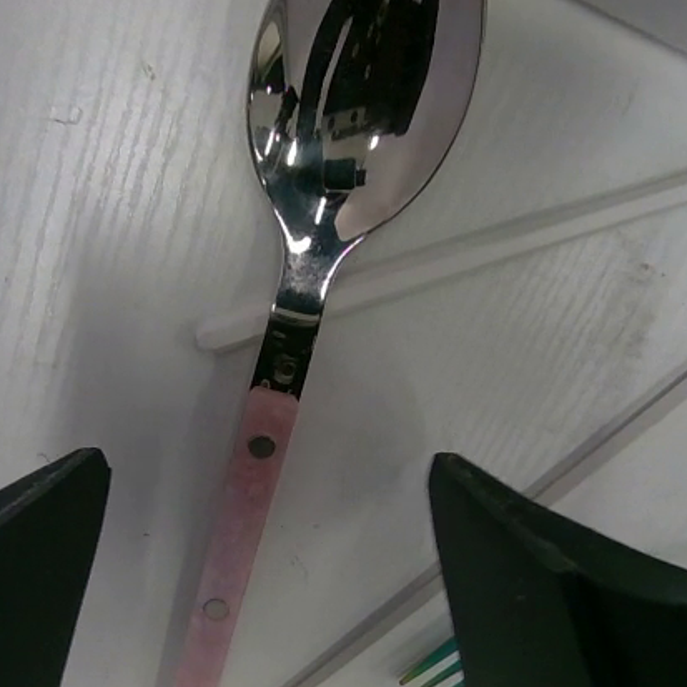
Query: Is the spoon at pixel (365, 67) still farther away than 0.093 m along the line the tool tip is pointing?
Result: no
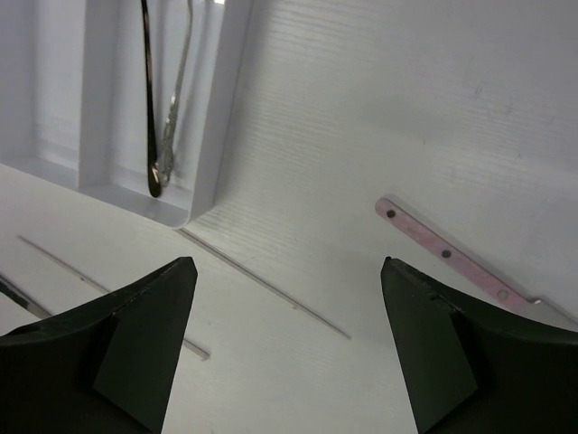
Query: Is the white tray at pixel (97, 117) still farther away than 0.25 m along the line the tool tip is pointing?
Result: no
